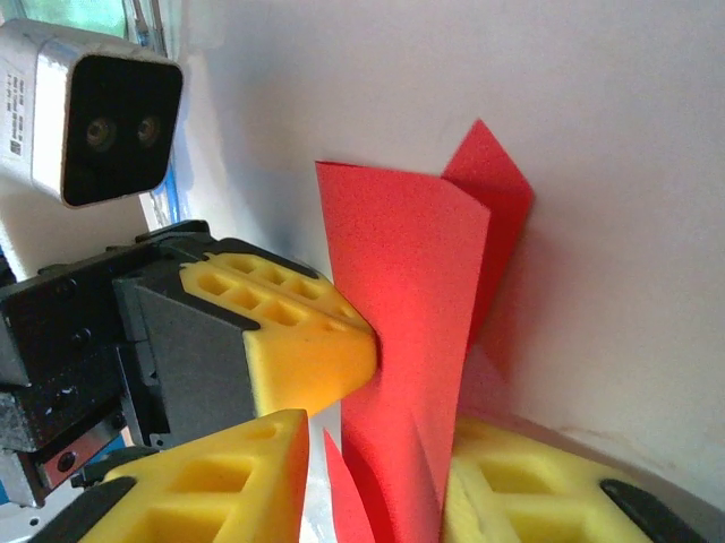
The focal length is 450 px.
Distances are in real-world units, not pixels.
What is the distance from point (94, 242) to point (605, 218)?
0.160 m

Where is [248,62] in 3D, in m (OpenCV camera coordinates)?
(-0.044, -0.082, 0.173)

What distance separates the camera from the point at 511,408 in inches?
3.66

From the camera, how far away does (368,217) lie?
0.118 metres

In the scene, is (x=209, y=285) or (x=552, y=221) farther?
(x=209, y=285)

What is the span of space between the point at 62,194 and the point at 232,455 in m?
0.094

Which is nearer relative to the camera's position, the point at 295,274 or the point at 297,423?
the point at 297,423

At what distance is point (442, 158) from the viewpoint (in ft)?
0.303

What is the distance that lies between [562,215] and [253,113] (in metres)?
0.147

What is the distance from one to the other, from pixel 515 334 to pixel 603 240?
1.07 inches

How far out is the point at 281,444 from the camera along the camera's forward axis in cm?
7.5

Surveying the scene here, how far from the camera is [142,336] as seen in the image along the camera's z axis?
5.21 inches

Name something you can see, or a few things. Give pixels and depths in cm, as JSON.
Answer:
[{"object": "red sheet", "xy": [408, 294], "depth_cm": 10.9}]

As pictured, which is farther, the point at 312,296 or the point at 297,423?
the point at 312,296

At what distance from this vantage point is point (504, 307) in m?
0.088

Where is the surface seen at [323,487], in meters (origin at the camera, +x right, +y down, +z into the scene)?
(-0.019, 0.112, 0.231)

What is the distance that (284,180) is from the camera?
0.561ft

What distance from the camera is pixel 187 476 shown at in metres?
0.069
